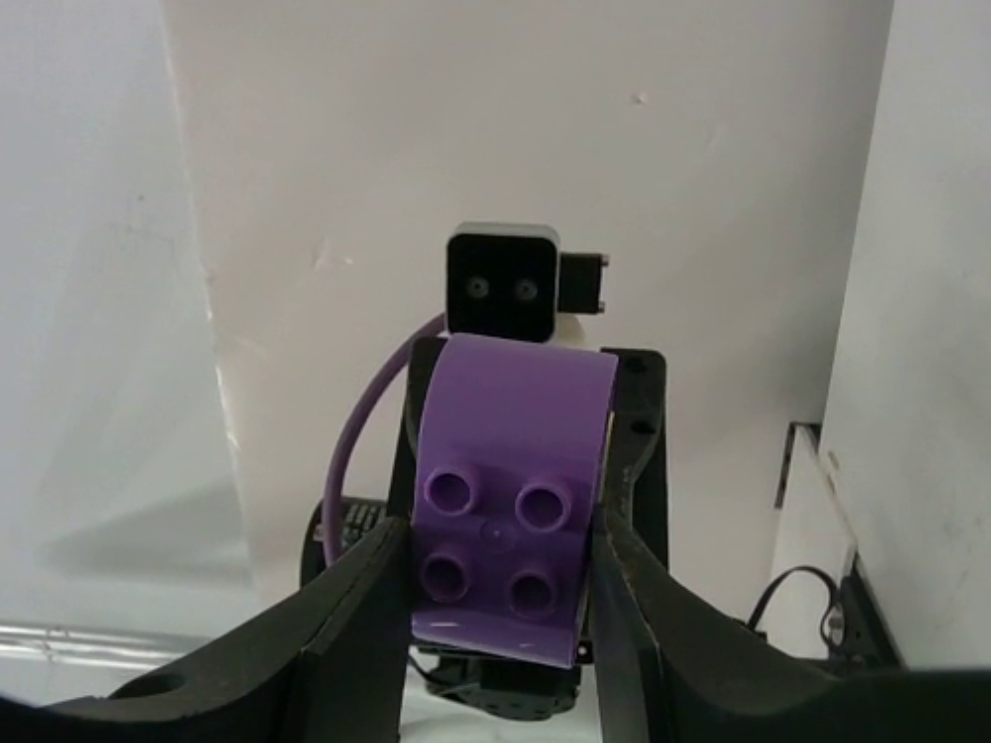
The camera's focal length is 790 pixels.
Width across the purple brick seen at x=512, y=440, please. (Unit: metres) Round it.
approx. 0.03 metres
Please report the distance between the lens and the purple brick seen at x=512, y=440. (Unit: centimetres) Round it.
approx. 13 centimetres
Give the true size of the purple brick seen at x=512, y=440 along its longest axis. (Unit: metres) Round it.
approx. 0.06 metres
